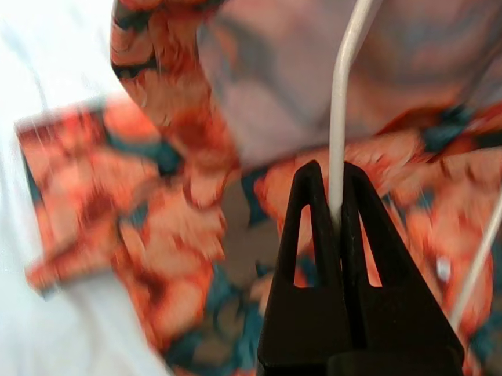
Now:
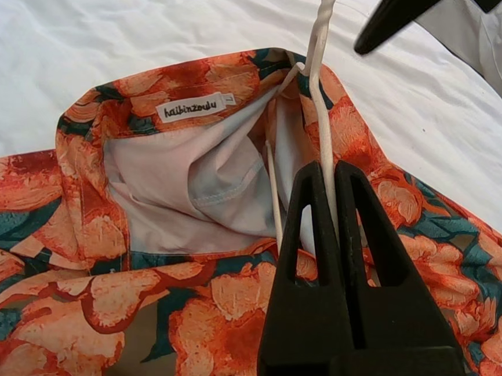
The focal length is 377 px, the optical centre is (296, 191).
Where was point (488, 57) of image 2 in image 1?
out of view
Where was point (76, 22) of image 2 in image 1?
out of view
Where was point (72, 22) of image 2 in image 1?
out of view
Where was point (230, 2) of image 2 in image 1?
out of view
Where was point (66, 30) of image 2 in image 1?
out of view
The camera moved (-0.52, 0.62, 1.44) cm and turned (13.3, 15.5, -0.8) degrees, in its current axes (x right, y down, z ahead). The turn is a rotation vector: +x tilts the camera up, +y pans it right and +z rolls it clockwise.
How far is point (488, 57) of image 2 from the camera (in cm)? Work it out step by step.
Match in image 1: out of view, so can't triangulate
Depth by eye ~ 112.6 cm
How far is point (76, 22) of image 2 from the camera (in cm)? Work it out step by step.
Match in image 1: out of view, so can't triangulate
Depth by eye ~ 40.8 cm
